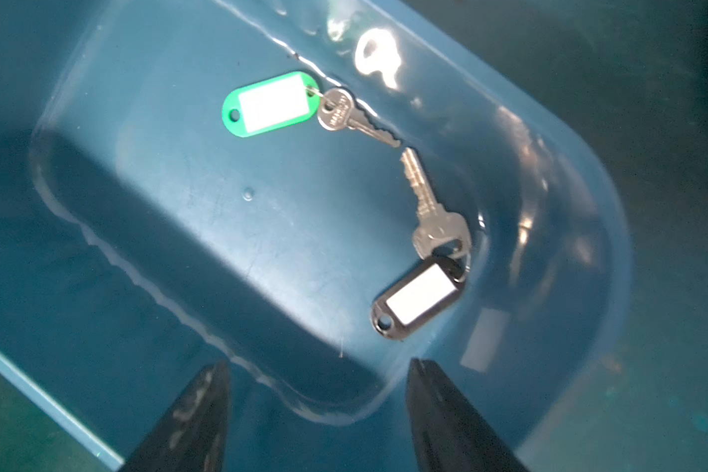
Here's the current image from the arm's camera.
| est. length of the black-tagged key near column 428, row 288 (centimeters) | 4.9 |
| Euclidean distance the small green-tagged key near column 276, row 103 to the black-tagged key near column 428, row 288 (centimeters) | 10.9 |
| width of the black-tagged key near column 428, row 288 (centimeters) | 2.2 |
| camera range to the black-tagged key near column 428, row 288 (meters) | 0.156 |
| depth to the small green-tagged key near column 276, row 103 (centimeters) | 16.2 |
